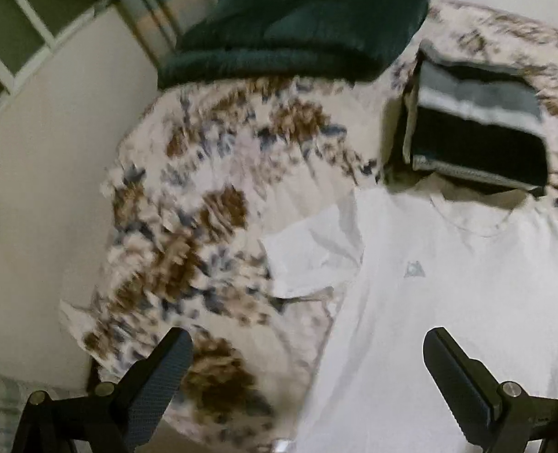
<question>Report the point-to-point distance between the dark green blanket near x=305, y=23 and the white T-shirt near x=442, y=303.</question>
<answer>Around 71.9cm.</answer>
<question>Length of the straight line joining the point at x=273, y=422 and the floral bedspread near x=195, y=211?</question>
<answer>It's about 42.5cm.</answer>
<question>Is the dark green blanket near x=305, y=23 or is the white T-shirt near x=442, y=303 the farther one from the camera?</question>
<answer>The dark green blanket lies farther out.</answer>
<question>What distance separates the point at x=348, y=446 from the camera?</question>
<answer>Maybe 28.8cm.</answer>
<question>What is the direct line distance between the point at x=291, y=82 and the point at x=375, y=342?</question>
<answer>That's roughly 65.3cm.</answer>
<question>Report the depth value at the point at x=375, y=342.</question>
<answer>Roughly 34.2cm from the viewpoint.</answer>
